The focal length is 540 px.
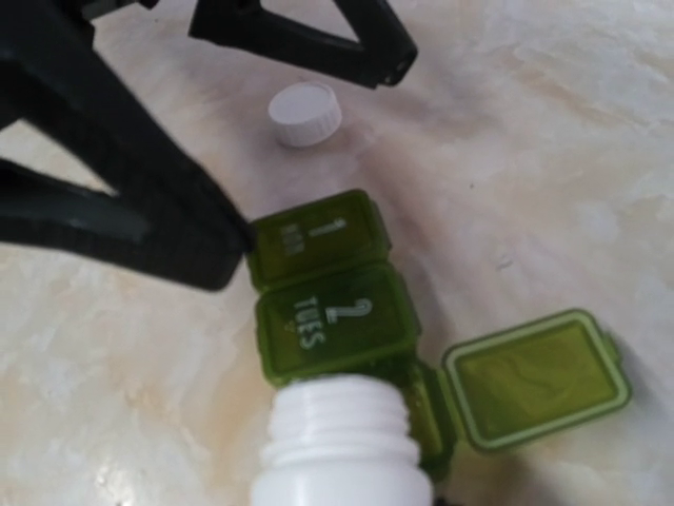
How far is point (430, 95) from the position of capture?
0.226 m

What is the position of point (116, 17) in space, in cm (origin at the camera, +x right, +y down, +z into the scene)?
(-16.3, -17.9, 37.2)

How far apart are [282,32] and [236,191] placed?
0.072 metres

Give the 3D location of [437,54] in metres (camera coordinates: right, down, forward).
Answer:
(0.051, -0.095, 0.245)

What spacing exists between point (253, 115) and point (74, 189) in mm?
159

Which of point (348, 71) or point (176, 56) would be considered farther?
point (176, 56)

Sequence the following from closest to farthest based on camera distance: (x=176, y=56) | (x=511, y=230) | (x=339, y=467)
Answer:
1. (x=339, y=467)
2. (x=511, y=230)
3. (x=176, y=56)

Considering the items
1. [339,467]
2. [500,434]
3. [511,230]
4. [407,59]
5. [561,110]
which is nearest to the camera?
[339,467]

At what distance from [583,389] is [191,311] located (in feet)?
0.411

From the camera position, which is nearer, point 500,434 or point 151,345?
point 500,434

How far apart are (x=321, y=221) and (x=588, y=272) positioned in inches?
3.29

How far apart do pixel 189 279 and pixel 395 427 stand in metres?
0.044

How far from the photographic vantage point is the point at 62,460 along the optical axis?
0.154 metres

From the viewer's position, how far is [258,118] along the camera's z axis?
9.52 inches

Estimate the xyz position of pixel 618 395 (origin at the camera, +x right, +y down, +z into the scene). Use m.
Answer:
(0.066, 0.033, 0.113)

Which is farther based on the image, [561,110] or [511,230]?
[561,110]

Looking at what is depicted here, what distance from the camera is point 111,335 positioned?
181 millimetres

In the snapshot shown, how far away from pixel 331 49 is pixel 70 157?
0.555ft

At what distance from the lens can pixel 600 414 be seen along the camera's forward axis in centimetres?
11.2

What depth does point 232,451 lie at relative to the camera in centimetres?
14.6

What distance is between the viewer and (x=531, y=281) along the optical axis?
6.26 inches

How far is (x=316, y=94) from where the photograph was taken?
221 millimetres

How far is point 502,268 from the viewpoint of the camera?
6.47 inches
